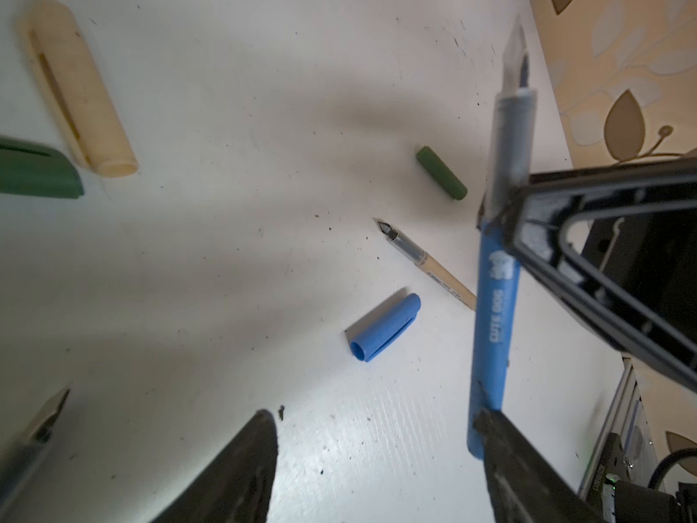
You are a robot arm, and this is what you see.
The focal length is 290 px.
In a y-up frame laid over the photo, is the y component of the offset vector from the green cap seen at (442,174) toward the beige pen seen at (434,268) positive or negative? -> negative
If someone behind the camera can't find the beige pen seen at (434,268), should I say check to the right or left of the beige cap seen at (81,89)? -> right
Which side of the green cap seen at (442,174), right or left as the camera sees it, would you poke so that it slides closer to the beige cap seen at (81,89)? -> right
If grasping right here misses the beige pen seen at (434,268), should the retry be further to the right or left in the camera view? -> right
